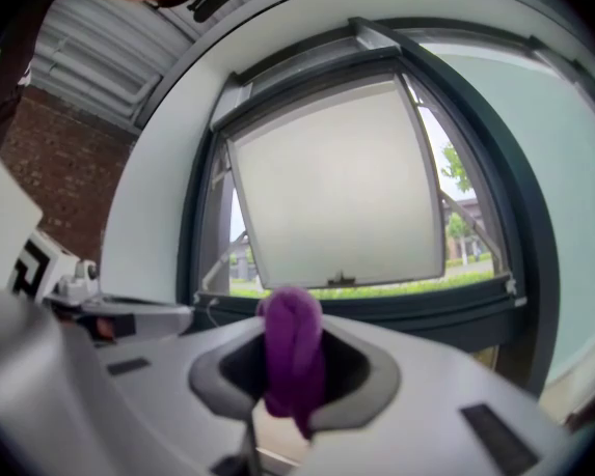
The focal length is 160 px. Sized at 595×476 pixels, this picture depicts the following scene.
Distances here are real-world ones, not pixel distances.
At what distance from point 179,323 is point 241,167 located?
28.78 inches

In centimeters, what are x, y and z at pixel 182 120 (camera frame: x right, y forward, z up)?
(-48.9, 48.7, 50.9)

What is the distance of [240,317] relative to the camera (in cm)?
32.6

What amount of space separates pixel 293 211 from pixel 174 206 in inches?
17.82

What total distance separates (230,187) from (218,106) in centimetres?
47.3

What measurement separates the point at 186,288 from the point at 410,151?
0.87m

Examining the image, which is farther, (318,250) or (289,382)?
(318,250)

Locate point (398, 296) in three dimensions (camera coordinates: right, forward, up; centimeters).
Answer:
(16.1, 21.7, -9.2)

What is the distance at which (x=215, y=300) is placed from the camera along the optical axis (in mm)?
376

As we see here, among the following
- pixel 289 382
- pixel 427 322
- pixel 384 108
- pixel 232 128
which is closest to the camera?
pixel 289 382

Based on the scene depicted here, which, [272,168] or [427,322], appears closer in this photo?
[427,322]

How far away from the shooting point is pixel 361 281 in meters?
0.57

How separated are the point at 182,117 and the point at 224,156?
0.872ft

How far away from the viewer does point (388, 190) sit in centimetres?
48.5

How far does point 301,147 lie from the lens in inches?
22.31

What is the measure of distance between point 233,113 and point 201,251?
0.57 metres

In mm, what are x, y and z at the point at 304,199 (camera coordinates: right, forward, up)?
(29, 606, 151)

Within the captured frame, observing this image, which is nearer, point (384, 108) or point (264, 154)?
point (384, 108)

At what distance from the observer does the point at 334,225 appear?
0.58 meters

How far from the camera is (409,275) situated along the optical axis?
1.597 ft

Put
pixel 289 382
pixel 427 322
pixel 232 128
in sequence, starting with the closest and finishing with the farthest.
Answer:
1. pixel 289 382
2. pixel 427 322
3. pixel 232 128

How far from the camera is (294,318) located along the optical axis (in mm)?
71

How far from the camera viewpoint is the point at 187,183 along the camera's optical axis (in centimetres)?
52.4
